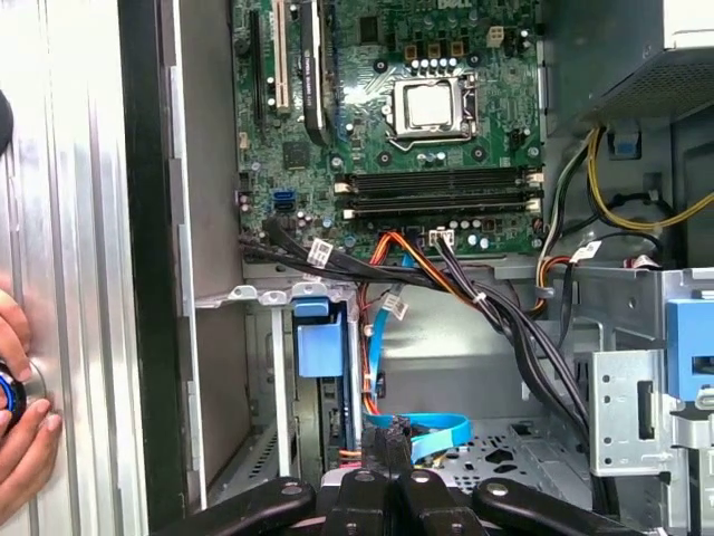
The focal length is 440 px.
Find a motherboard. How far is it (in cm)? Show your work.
Position in the image: (387, 112)
Edges: (238, 128), (540, 128)
Size in pixels = 540 − 238 = 302 px
Physical size ≈ 24.2 cm
Distance = focal length × physical size ÷ size in pixels = 440 × 24.2 ÷ 302 = 35.3 cm
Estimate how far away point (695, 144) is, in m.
0.33
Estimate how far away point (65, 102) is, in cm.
38.5
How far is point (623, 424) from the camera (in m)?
0.21
